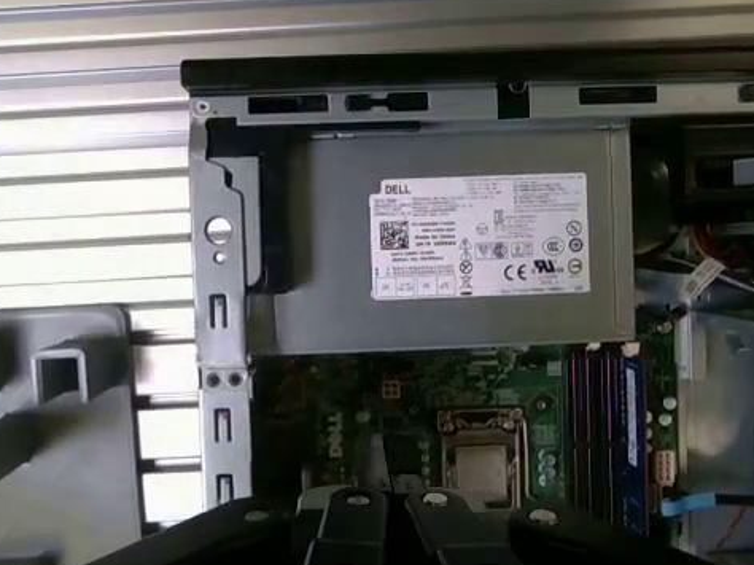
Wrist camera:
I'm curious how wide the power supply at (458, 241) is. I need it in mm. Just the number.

78

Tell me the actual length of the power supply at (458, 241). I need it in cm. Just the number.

12.2

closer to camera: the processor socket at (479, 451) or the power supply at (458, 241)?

power supply

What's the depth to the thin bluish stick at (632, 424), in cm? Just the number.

34.7

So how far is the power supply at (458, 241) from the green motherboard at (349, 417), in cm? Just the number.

17.7

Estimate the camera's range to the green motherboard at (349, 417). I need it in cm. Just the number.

36.7

